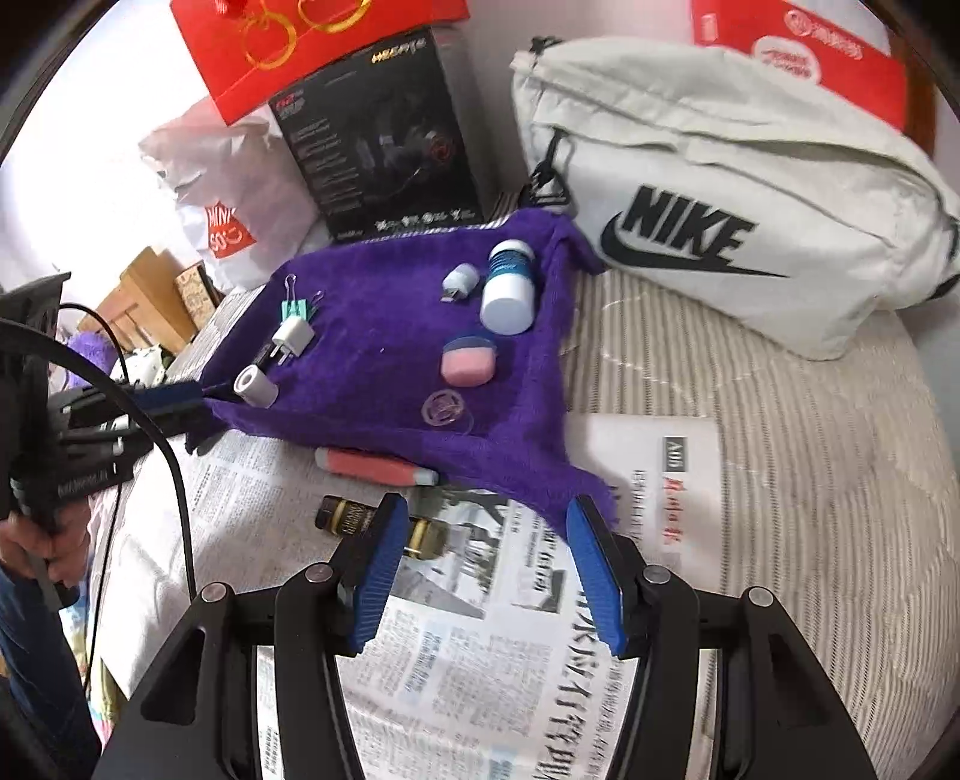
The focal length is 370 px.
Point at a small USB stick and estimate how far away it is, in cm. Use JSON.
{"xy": [461, 281], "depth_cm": 28.0}
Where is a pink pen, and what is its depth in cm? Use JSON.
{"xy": [374, 467], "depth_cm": 21.1}
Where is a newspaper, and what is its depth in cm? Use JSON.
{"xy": [455, 630], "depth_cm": 16.1}
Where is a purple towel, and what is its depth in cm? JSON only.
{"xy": [389, 360], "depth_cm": 27.3}
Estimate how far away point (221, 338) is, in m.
0.40
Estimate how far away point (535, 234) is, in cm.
27.8
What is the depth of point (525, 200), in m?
0.37
